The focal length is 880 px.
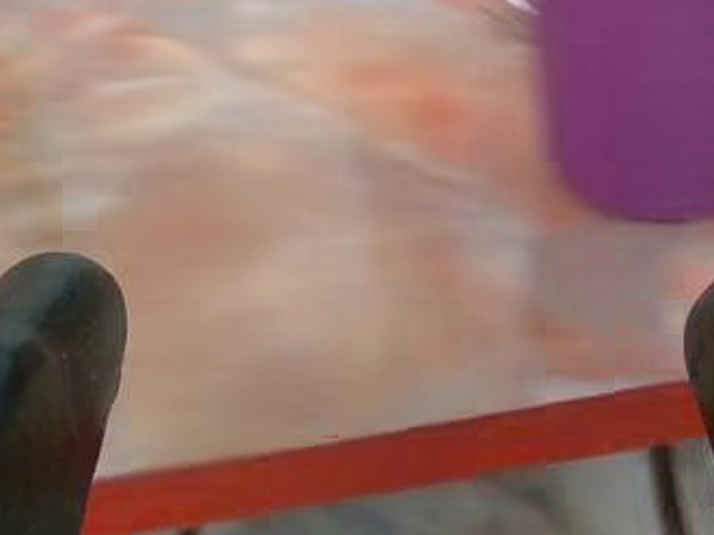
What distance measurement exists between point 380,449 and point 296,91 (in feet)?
0.49

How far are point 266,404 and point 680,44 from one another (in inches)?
4.44

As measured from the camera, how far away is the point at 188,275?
220 mm

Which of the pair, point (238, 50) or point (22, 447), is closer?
point (22, 447)

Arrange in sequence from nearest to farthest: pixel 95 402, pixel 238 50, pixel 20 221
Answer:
pixel 95 402 < pixel 20 221 < pixel 238 50

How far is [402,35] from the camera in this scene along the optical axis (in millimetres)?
312

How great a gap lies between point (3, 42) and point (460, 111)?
21.0 cm

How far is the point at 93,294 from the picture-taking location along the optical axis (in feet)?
0.31

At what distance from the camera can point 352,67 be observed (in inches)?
11.74

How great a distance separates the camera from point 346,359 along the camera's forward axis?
190 millimetres

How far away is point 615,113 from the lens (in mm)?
192

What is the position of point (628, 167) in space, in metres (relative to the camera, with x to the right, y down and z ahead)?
(0.062, -0.023, 0.202)

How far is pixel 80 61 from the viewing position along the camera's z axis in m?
0.34

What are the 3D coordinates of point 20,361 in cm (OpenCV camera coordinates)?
(-2.9, 0.8, 7.4)

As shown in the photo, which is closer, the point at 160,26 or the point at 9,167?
the point at 9,167

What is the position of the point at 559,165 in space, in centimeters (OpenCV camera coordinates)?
(5.0, -2.6, 21.8)

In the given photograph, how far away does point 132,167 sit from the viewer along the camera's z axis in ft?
0.88

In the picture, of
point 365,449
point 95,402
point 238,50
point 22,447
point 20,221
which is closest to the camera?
point 22,447

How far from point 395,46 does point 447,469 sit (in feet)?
0.56

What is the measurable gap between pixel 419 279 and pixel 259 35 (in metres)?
0.16

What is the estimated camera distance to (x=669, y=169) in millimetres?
201

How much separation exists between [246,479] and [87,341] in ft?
0.31

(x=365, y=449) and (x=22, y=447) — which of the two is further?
(x=365, y=449)
